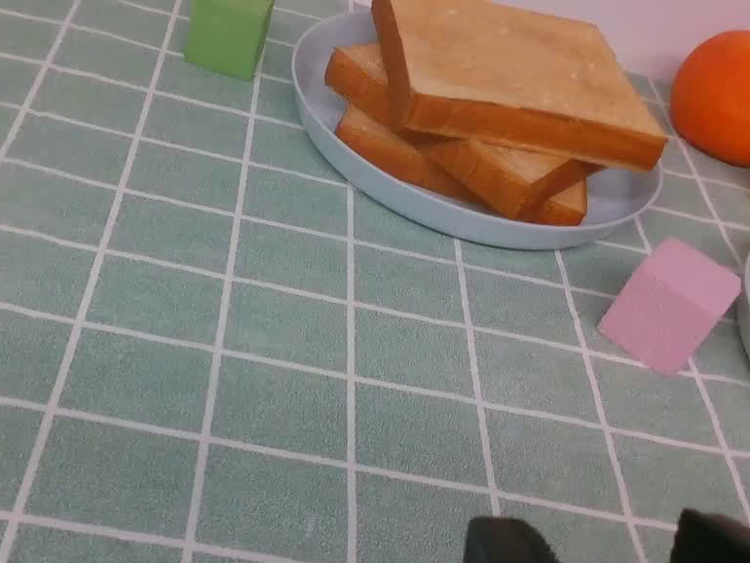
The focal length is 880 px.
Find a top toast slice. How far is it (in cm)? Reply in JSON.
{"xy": [506, 76], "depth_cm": 37.3}
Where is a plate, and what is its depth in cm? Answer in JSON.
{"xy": [619, 188], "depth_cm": 42.3}
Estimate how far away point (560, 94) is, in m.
0.37
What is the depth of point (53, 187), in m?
0.34
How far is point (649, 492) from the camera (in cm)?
30.1
